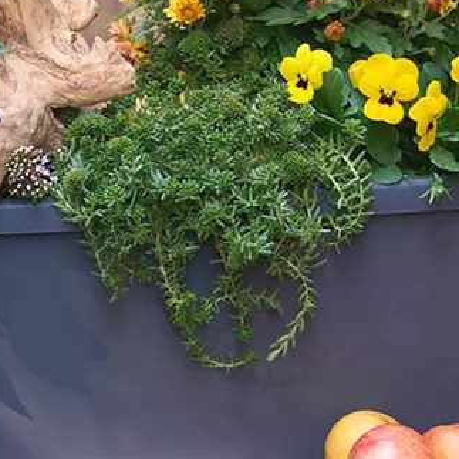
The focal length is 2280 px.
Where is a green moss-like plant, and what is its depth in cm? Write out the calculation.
Pixel: (215, 191)
Opposite edges: (138, 88), (309, 316)
Size in the image = √((309 - 138)² + (316 - 88)²) = 285 px
Real size ≈ 16.6 cm
Distance from the camera = focal length · real size / size in the image = 2280 · 16.6 / 285 = 132.8 cm
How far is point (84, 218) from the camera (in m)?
1.32
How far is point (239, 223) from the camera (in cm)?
132.0
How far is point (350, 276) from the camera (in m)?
1.34
